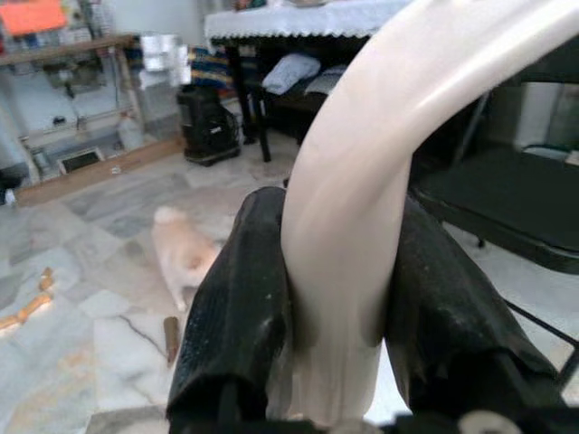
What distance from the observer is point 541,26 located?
6.4 cm

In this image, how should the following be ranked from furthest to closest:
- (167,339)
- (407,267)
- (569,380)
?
(167,339) → (569,380) → (407,267)

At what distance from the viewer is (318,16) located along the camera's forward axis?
52.58 inches

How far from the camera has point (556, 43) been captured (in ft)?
0.223

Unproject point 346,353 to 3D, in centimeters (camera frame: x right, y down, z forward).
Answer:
(1.1, 2.9, 7.3)

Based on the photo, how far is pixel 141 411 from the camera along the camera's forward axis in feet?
2.829

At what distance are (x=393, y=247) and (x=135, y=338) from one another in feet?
3.754

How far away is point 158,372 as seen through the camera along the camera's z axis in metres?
0.940

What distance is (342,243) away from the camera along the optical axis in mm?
60

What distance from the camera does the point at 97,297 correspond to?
1.201 metres

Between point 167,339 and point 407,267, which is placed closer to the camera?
point 407,267

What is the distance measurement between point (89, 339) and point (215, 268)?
1.207 metres

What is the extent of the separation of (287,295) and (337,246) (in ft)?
0.039

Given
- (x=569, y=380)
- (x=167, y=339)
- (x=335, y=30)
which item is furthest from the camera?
(x=335, y=30)

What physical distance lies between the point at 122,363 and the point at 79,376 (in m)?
0.113

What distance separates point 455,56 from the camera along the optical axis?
6.9 cm

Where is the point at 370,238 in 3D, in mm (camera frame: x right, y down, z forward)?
(13, 5, 61)

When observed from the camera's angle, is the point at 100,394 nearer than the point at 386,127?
No

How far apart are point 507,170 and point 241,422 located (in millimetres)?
962

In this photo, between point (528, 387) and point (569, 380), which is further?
point (569, 380)

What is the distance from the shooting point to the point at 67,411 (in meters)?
0.882

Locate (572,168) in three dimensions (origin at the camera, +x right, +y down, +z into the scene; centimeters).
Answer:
(65.8, -9.7, 84.2)

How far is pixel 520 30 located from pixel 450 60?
12 millimetres
